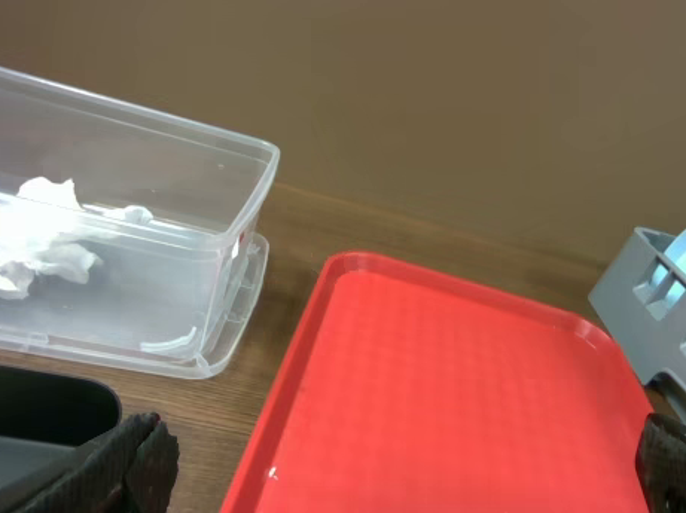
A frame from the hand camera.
**How far away is the red serving tray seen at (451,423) from the hand's fingertips (m)?**
about 0.259 meters

